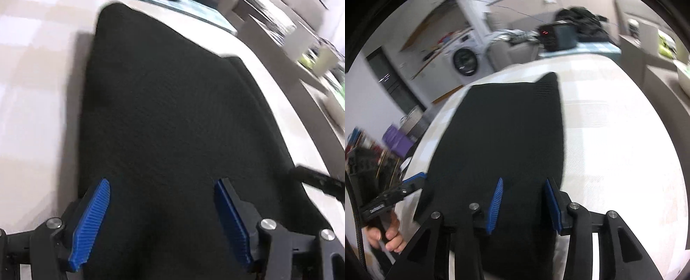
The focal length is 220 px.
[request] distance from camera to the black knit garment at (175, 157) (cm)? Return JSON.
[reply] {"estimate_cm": 20.2}
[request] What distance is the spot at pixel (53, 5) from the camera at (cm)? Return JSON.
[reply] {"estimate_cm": 31.8}
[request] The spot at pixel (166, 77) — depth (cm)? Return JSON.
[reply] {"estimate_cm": 25.5}
